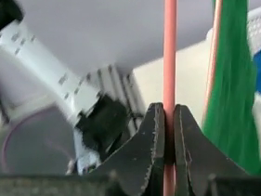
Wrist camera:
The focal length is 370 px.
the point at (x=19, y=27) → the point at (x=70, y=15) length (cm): 25.9
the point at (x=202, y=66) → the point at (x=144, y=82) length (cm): 14.5
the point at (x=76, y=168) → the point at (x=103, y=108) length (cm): 18.0
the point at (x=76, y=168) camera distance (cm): 75.2
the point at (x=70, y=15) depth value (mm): 857
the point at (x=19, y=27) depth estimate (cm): 61.4
